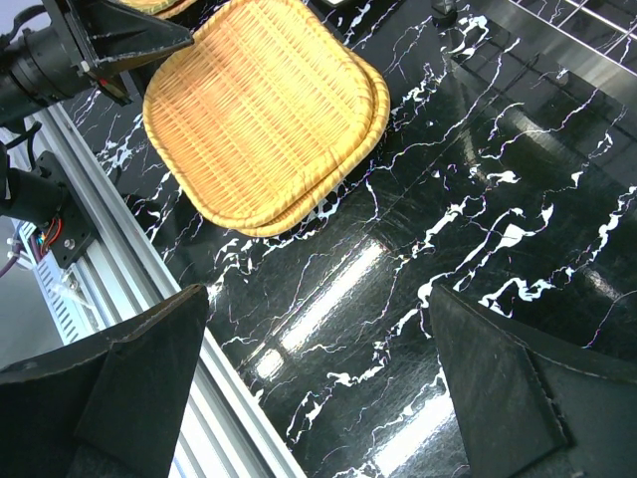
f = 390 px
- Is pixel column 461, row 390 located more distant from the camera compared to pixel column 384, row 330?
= no
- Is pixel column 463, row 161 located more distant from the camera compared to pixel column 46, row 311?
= no
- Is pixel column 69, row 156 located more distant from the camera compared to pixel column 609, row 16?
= yes
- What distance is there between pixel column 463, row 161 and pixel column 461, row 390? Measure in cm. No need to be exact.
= 25
